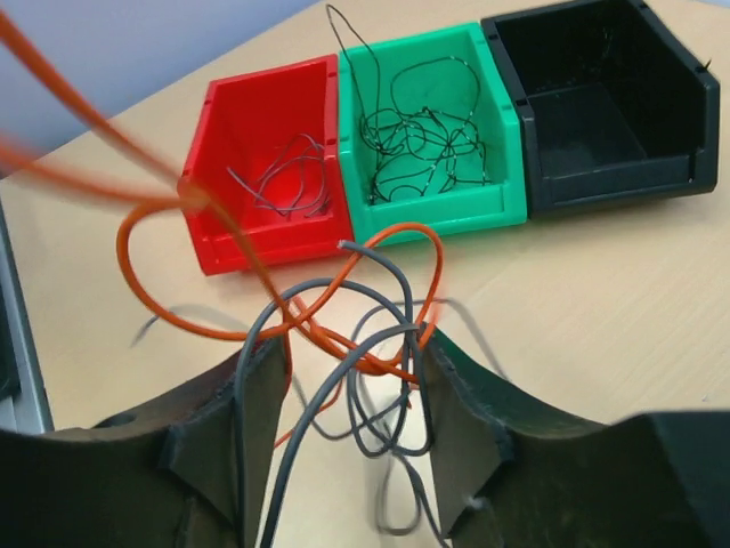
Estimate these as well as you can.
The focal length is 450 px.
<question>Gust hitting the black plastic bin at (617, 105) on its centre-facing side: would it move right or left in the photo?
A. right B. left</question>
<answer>A</answer>
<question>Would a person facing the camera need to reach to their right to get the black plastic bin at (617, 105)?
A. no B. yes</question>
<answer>A</answer>
